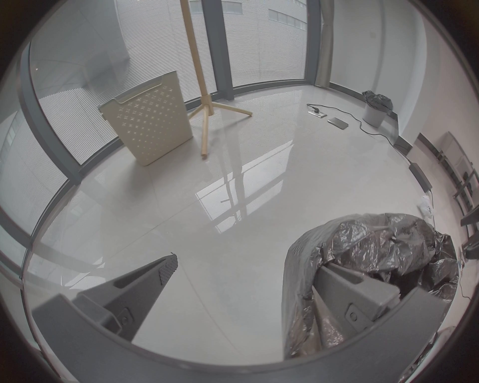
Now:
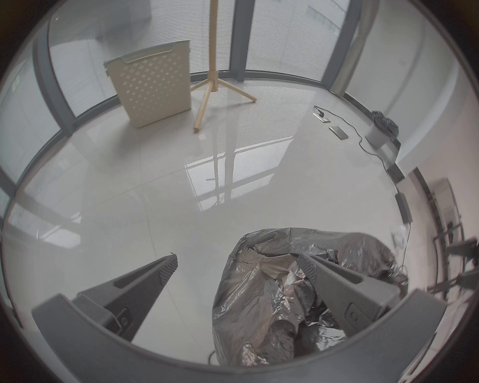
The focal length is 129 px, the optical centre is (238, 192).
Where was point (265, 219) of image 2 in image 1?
[289, 227]
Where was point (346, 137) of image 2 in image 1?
[346, 125]
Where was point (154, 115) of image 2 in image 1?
[158, 150]
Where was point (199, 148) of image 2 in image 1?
[208, 172]
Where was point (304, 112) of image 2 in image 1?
[297, 112]
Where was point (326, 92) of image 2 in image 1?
[312, 87]
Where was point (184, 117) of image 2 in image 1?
[189, 146]
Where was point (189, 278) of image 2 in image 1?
[226, 302]
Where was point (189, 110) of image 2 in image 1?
[192, 138]
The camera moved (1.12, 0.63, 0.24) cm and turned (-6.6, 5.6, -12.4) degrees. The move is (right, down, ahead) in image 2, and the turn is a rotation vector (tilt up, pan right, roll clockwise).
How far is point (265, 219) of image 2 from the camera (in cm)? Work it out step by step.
In image 1: (289, 227)
Lens distortion: small
Without the rotation = (289, 227) rotated by (6.6, -5.6, 12.4) degrees = (267, 219)
Disparity in x = 267 - 265 = 2 px, too small to triangulate
Estimated depth: about 36.2 cm
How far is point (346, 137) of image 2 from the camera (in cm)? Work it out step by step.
In image 1: (346, 125)
Lens distortion: too large to triangulate
Estimated depth: about 68.0 cm
